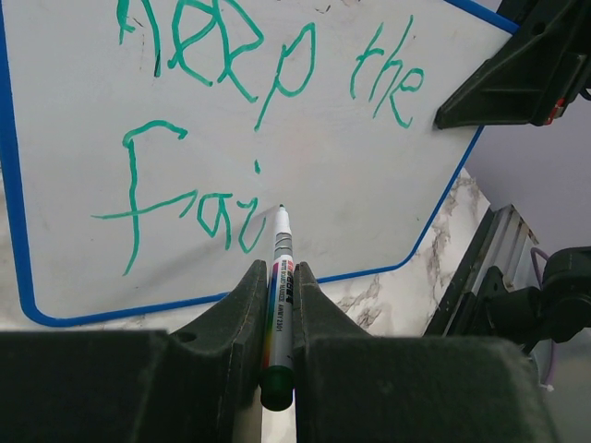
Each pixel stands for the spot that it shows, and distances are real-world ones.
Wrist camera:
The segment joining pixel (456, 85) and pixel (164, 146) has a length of 192 millimeters.
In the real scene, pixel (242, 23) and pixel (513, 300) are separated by 434 millimeters, point to point.
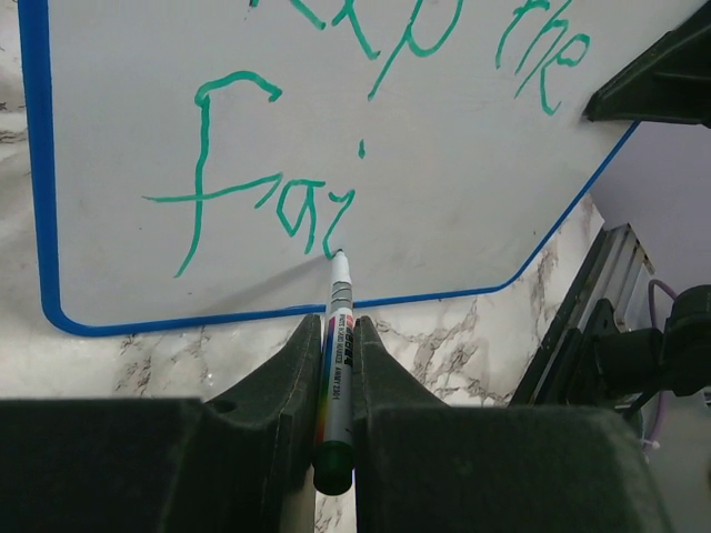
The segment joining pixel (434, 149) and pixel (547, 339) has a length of 298 millimeters.
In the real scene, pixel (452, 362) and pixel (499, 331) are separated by 74 millimeters, point to point.
